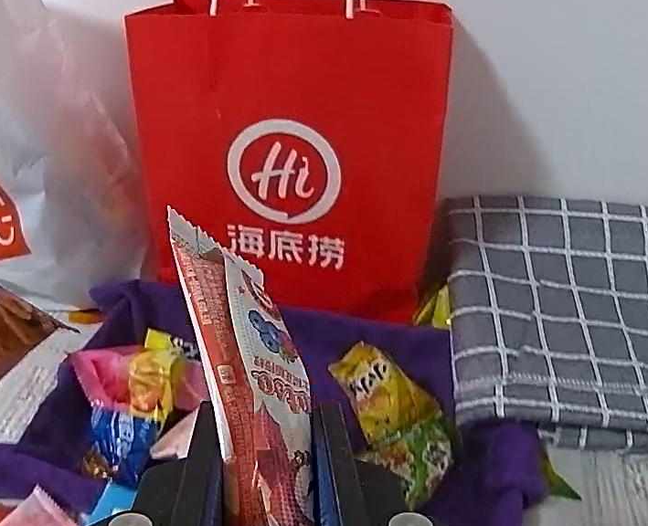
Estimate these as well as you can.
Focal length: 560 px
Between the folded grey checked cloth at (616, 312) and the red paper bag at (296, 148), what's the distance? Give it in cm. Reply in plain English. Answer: Straight line: 30.2 cm.
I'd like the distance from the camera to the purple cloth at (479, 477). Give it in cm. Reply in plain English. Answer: The depth is 36.0 cm.
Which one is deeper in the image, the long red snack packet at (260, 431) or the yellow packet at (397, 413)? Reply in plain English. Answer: That's the yellow packet.
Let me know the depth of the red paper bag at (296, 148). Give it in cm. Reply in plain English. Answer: Roughly 38.7 cm from the viewpoint.
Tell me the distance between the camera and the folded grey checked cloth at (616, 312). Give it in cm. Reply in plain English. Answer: Estimated at 43.8 cm.
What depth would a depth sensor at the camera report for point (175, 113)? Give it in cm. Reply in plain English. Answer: I'd say 38.5 cm.
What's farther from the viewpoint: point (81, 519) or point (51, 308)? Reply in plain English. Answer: Point (51, 308) sits farther back.
